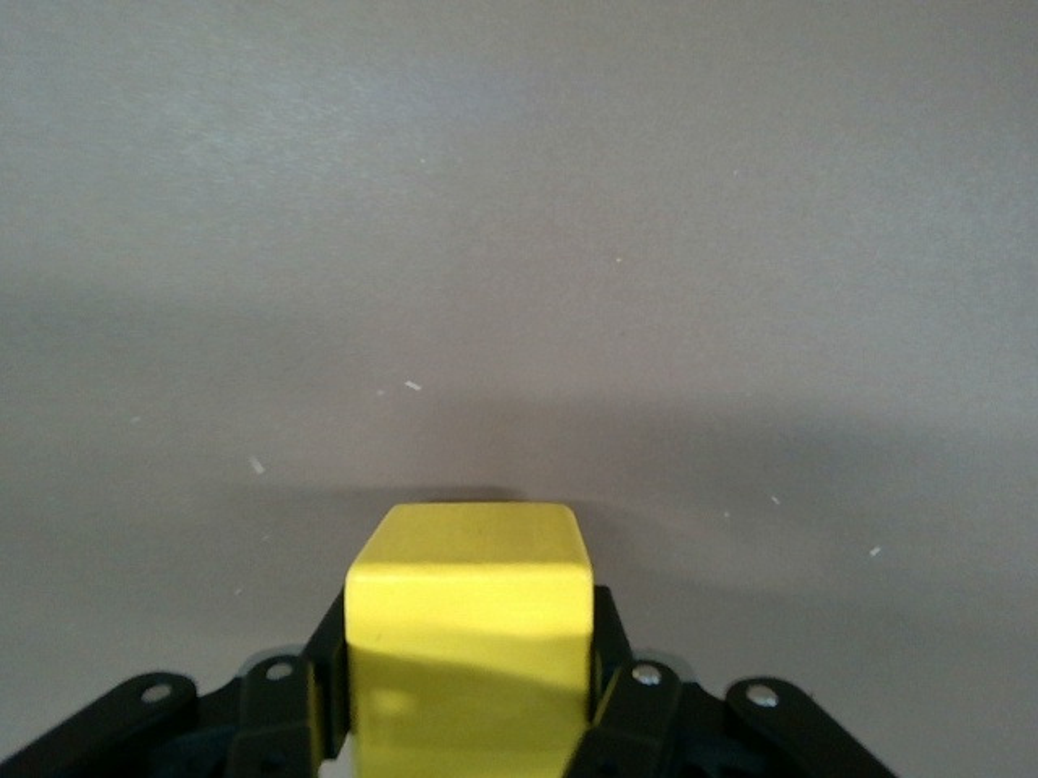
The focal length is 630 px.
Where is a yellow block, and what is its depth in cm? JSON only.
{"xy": [471, 595], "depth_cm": 12.9}
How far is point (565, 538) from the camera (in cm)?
14.7
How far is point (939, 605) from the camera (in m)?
0.20
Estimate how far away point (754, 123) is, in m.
0.17
